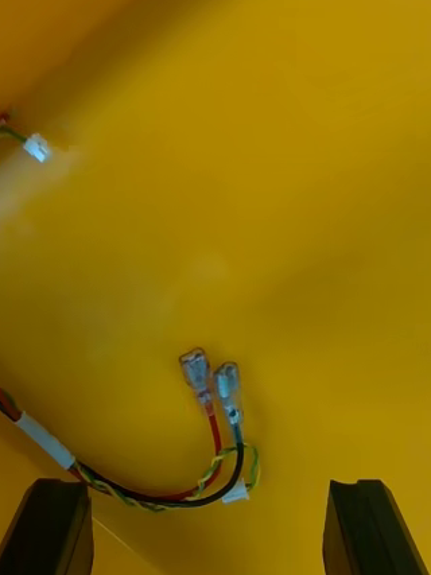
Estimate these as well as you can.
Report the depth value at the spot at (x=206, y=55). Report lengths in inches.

4.3 inches

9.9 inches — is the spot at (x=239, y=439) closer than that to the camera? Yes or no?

Yes

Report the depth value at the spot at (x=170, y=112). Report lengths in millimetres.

117 millimetres

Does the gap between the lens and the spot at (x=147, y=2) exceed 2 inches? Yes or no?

Yes

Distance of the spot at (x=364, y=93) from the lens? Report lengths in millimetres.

112 millimetres

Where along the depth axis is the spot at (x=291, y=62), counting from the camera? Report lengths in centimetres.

10.9 centimetres

